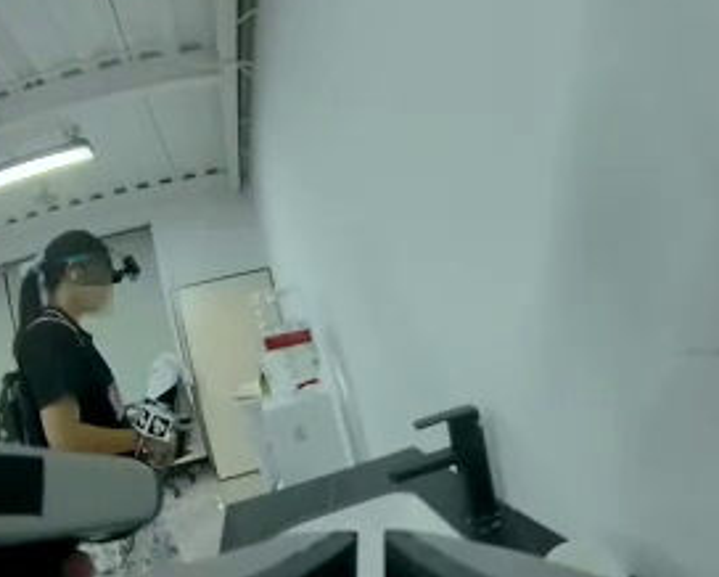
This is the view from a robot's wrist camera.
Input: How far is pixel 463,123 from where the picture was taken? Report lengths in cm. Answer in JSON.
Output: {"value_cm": 50.0}
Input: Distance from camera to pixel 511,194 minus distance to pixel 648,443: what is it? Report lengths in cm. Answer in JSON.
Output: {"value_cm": 13.7}
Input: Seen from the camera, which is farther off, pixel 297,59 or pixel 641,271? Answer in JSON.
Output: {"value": "pixel 297,59"}
